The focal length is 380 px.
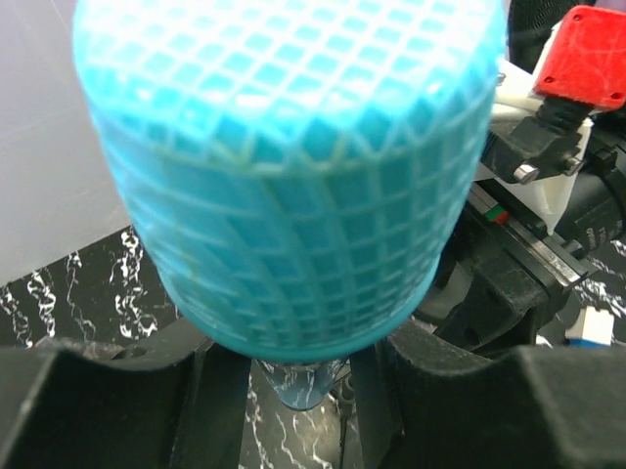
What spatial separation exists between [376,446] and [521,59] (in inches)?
11.56

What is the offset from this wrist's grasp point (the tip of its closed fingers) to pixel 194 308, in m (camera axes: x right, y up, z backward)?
(-0.019, 0.005, 0.077)

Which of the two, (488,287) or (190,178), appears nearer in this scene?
(190,178)

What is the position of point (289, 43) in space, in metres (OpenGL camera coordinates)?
(-0.002, 0.023, -0.046)

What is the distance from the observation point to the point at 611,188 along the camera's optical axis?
0.16 m

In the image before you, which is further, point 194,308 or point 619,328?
point 619,328

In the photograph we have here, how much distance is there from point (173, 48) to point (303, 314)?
0.04m

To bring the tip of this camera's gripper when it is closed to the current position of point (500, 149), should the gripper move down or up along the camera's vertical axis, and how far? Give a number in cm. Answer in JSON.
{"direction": "up", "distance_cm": 4.2}

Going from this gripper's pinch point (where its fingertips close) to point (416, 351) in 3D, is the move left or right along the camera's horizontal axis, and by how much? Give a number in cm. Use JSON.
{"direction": "right", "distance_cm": 2.4}

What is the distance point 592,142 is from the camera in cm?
16.2

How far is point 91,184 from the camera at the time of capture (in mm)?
604

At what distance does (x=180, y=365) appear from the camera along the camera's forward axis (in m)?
0.06

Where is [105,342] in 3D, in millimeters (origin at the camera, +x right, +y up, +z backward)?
(-302, -158, -571)

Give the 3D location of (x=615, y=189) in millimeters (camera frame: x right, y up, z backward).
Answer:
(129, 20, -157)

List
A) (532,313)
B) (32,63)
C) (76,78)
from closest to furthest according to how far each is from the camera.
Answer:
(532,313), (32,63), (76,78)

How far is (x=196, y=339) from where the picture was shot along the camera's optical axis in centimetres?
8.4

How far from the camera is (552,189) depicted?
0.435 ft

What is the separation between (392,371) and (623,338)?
0.63 meters

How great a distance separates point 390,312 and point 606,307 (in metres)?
0.64

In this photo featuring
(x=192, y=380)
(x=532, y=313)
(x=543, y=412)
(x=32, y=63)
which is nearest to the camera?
(x=543, y=412)

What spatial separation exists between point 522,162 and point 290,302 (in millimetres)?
76

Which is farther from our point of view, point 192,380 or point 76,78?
point 76,78

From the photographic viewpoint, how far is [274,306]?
6.4 cm

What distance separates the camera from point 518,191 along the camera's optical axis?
0.467 ft

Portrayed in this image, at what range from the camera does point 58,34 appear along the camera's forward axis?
1.475 feet

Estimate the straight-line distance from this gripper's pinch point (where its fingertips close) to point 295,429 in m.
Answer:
0.41

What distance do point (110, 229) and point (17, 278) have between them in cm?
17.0
